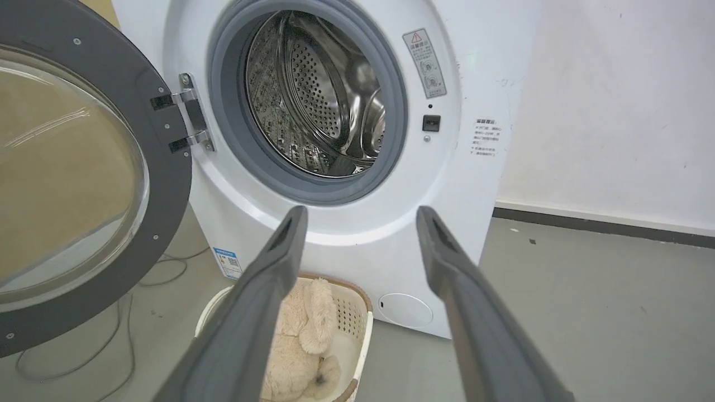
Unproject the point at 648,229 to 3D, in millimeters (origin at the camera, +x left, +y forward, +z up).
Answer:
(-890, 791, -90)

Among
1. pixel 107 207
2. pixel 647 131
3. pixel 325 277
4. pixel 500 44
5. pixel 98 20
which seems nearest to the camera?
pixel 500 44

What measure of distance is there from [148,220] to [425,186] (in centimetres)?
46.5

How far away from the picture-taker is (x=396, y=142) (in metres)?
0.396

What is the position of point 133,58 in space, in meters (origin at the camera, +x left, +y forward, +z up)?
(0.320, 0.378, 0.203)

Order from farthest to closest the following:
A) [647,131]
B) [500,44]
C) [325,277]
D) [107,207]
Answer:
[647,131] > [325,277] > [107,207] > [500,44]

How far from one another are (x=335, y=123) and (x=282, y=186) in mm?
363

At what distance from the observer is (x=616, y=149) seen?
71.9 cm

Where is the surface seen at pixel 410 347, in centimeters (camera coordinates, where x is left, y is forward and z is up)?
(-11.8, 59.6, -32.5)

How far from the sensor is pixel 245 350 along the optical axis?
0.060 meters

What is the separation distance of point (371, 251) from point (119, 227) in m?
0.421

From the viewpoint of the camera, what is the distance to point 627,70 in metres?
0.628

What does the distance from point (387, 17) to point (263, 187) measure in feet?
1.198

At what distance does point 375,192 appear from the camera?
1.500 ft

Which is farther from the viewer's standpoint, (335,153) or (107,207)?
(335,153)

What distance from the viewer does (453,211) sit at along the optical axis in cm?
40.6

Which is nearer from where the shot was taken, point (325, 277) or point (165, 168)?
point (165, 168)

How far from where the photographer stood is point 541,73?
2.270 feet

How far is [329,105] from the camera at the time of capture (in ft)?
2.555

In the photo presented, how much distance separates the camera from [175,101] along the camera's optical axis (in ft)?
1.466

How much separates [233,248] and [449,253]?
0.659 metres

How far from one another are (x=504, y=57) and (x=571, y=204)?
0.766 m

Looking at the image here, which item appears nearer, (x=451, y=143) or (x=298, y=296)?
(x=451, y=143)
